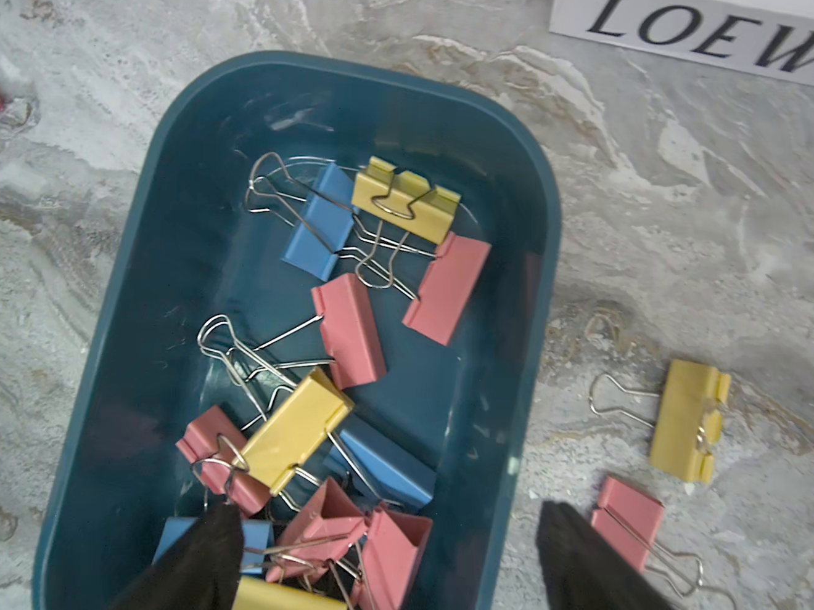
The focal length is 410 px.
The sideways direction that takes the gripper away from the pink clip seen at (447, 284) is left.
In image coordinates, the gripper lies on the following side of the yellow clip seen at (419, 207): left.
